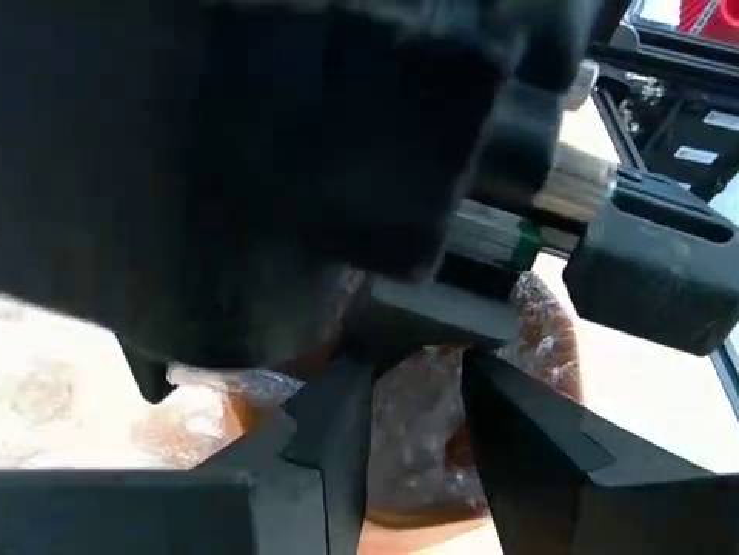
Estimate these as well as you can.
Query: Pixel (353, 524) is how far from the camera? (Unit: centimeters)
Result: 8 centimeters
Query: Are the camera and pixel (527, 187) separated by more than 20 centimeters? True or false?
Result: false
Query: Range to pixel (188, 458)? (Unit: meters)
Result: 0.16 meters
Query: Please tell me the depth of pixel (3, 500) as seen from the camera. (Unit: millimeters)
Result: 34 millimeters
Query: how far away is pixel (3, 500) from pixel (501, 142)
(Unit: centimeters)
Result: 7 centimeters
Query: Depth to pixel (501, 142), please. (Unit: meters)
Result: 0.08 meters
